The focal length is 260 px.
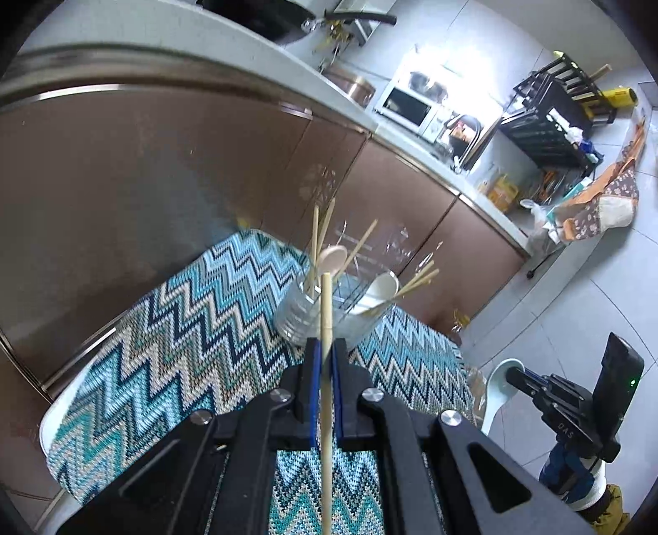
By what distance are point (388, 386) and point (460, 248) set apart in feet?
2.800

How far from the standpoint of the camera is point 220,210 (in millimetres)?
388

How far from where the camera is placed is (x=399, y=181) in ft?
3.300

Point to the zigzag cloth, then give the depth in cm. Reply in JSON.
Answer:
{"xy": [185, 331], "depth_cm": 28.1}

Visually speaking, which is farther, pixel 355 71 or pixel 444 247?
pixel 355 71

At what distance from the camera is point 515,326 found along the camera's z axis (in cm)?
88.7

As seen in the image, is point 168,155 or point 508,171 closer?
point 168,155

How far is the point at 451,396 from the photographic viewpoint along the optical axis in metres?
0.416

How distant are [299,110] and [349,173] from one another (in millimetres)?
694

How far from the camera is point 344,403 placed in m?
0.074

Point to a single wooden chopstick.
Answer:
[326,314]

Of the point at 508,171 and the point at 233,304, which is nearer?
the point at 233,304

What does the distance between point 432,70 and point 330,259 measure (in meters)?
1.600

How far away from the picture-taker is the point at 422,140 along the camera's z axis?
4.381 feet

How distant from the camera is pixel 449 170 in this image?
90.8 centimetres

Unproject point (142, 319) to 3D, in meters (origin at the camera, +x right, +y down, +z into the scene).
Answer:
(-0.229, 0.061, 0.249)

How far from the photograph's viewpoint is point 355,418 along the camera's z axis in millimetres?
69

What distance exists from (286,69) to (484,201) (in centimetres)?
94.7

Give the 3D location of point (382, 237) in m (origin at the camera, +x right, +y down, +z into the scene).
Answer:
(0.238, -0.137, 1.130)
